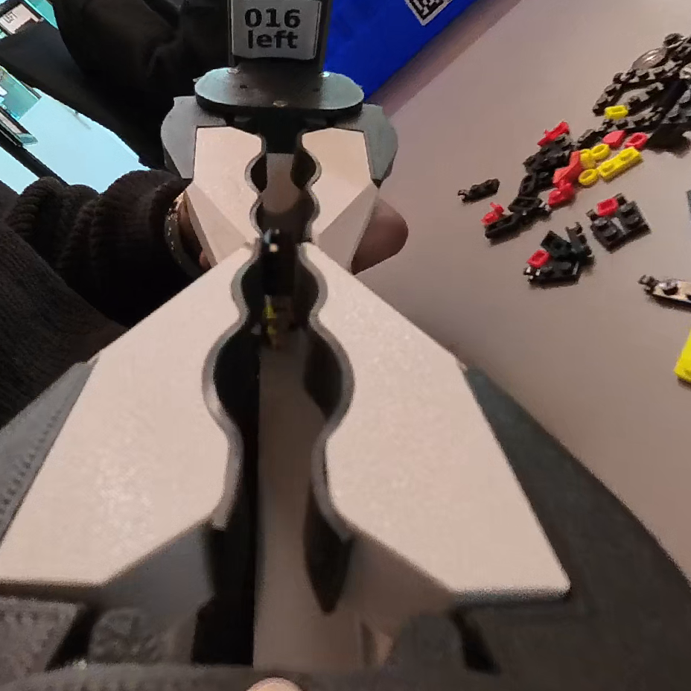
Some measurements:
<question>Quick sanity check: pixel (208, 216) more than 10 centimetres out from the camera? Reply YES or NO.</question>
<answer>YES</answer>
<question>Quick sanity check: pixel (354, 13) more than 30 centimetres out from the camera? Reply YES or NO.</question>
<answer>YES</answer>
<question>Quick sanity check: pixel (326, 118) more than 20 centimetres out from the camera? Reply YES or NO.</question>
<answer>YES</answer>
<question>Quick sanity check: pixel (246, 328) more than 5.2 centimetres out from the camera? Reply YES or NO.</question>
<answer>YES</answer>
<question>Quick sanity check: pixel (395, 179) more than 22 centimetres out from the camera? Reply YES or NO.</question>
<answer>YES</answer>
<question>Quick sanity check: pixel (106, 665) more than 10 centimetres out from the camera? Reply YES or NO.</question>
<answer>NO</answer>
